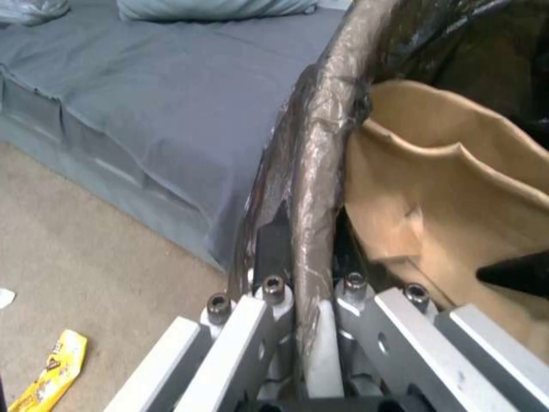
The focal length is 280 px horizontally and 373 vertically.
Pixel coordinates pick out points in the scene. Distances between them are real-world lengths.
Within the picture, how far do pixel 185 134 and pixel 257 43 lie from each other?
36.9 centimetres

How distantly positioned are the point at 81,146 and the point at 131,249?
23.4cm

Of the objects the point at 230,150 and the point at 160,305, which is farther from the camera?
the point at 160,305

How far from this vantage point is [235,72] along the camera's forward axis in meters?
0.638

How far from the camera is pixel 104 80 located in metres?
0.640

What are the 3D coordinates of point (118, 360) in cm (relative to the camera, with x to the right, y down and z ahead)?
(-31.9, 23.6, 58.4)

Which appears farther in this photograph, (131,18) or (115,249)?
(131,18)

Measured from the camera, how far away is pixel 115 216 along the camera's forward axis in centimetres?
84.6

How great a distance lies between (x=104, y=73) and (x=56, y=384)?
1.675ft

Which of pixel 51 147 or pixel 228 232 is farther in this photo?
pixel 51 147

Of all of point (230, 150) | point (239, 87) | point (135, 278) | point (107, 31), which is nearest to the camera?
point (230, 150)

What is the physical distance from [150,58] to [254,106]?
356 millimetres

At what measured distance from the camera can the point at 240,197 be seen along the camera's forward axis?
0.442 meters

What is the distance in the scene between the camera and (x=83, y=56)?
743 mm

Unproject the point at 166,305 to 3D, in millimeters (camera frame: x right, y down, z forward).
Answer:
(-246, 170, 656)

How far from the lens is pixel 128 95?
0.587 meters

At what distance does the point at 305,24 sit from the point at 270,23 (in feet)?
0.343

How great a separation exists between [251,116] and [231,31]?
40.9 centimetres

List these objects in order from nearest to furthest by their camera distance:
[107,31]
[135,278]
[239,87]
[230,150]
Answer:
[230,150] → [239,87] → [135,278] → [107,31]

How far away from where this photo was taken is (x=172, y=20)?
90.3 cm

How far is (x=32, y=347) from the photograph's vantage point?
609 millimetres

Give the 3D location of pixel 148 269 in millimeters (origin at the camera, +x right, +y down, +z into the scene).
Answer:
(-315, 117, 720)

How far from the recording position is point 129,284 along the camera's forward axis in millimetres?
697
